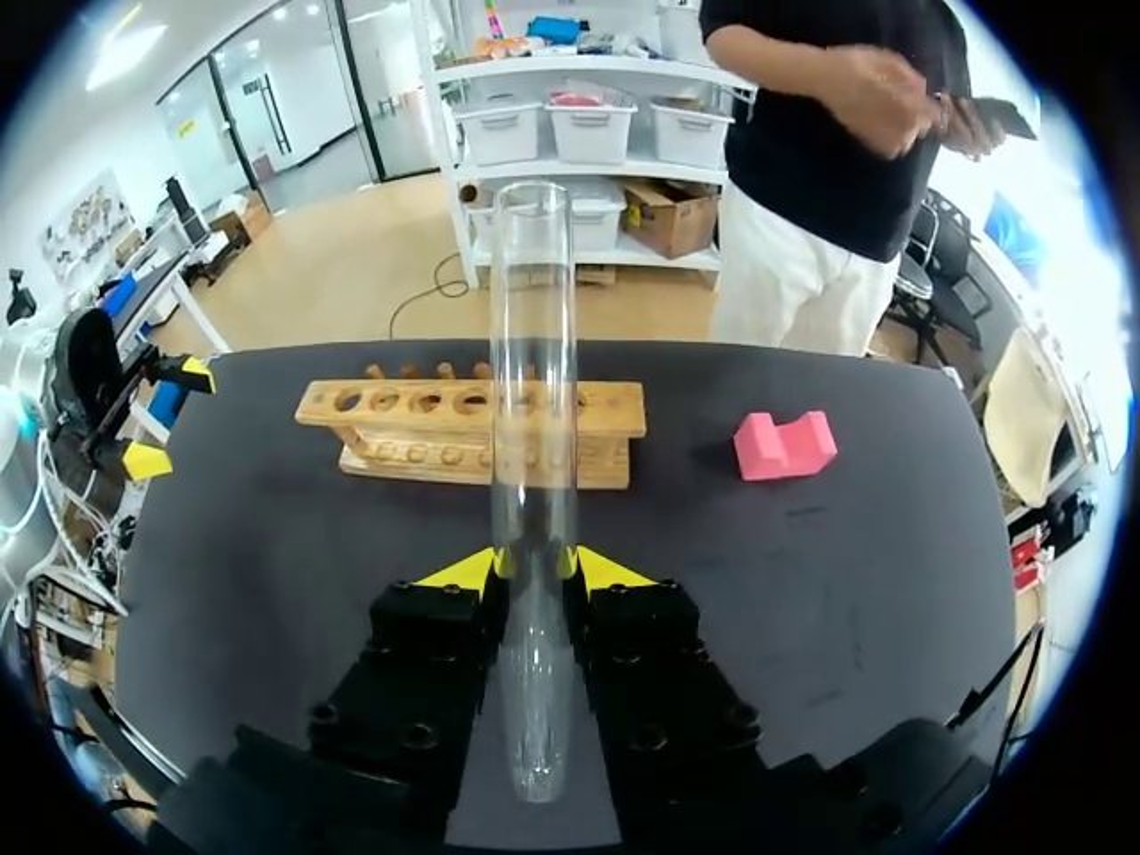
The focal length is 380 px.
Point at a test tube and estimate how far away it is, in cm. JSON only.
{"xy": [531, 276], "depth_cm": 9.7}
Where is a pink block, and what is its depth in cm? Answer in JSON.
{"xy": [797, 449], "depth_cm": 26.0}
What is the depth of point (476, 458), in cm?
28.5
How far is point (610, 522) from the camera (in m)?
0.265
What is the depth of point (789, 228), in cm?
44.2
